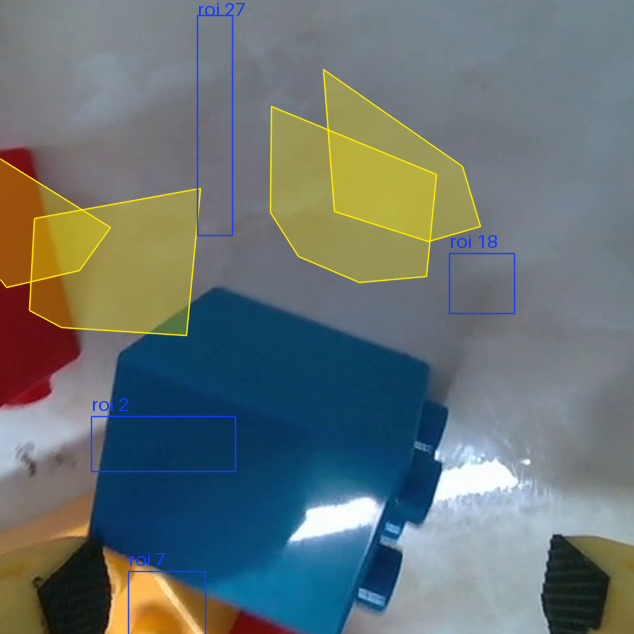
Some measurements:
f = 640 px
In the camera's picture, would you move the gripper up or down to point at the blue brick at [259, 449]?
up
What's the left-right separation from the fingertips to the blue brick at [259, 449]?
left 9 mm
